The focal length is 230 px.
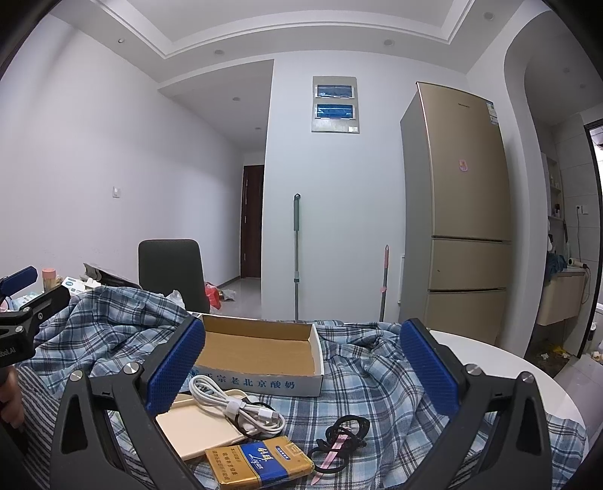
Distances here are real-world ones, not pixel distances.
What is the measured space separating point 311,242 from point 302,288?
0.994ft

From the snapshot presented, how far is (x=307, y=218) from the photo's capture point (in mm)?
1496

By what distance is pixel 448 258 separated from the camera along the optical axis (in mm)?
914

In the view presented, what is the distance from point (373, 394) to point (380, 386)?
0.020m

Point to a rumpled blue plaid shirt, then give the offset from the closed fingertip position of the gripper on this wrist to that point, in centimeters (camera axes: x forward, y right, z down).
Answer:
[358,381], offset (18.0, 8.8, 16.2)

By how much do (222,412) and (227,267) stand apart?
383.6 centimetres

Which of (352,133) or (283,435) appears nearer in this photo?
(283,435)

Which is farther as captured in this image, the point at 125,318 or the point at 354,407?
the point at 125,318

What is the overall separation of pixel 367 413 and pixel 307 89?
1849 mm

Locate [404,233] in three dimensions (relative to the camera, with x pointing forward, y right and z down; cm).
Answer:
(140.8, 68.2, -11.8)

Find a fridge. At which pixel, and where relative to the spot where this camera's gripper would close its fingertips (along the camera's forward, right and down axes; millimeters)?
(464, 234), offset (757, 765, -119)

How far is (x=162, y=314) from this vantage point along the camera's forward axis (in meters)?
0.414

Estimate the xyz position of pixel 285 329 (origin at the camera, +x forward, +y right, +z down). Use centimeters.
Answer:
(45.4, -3.0, 15.7)

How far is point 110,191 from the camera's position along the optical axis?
4.527 ft

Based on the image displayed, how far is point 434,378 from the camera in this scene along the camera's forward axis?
0.070 meters

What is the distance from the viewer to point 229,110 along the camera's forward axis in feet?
7.998

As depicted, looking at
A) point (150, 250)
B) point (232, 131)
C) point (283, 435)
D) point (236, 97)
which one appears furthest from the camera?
point (232, 131)

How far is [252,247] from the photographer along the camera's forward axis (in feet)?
14.325

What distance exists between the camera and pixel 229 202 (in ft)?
12.546

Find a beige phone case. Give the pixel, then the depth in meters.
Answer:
(196, 426), 0.175 meters

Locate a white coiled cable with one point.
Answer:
(237, 407)
